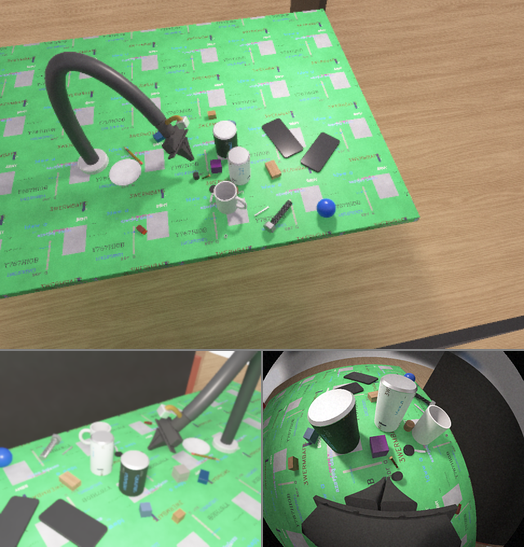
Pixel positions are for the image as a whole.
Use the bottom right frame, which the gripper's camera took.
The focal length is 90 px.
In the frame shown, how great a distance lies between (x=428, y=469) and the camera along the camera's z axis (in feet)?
0.70

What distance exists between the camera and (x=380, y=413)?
0.17 metres

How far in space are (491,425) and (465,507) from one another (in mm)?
465

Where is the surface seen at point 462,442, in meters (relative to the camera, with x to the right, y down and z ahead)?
(0.493, -0.049, 0.527)

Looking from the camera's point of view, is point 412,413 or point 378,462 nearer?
point 378,462

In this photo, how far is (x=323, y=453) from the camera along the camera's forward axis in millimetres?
164

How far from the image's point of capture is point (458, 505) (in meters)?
0.19

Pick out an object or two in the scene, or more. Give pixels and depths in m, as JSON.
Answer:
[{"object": "cap", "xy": [397, 476], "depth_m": 0.167}, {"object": "block", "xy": [378, 446], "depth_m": 0.165}, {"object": "mug", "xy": [430, 426], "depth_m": 0.172}, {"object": "bolt", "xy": [393, 461], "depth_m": 0.191}, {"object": "cylinder", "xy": [408, 425], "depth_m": 0.220}, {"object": "key", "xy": [411, 450], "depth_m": 0.215}]

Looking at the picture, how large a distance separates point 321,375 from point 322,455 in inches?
19.53

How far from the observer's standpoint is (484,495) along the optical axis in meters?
0.35

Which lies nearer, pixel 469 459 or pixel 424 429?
pixel 424 429

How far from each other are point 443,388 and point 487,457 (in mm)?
582

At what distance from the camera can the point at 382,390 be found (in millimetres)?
123

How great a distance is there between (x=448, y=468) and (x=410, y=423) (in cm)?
17.0

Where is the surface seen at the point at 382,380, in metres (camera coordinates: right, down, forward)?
(-0.018, -0.107, 0.115)

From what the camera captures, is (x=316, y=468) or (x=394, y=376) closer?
(x=394, y=376)

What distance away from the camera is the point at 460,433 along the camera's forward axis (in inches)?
20.62

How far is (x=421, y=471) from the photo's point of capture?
0.676 feet
